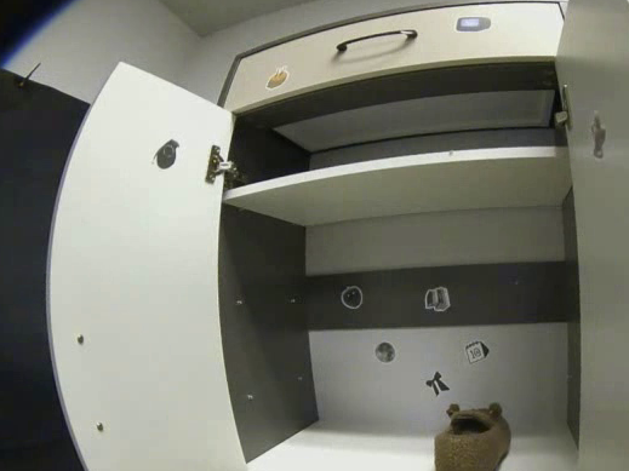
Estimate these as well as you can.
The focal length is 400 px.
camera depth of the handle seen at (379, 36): 50.5 cm
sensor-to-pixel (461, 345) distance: 62.6 cm
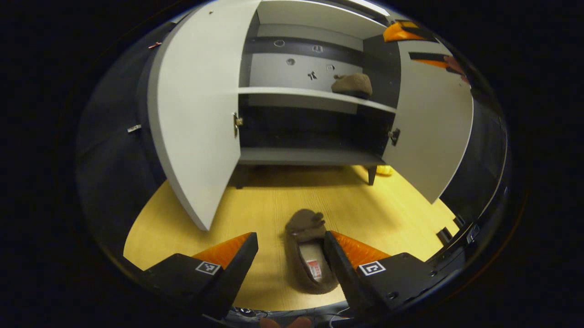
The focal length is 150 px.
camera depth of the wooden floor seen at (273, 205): 38.0 cm
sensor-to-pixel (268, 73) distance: 47.4 cm
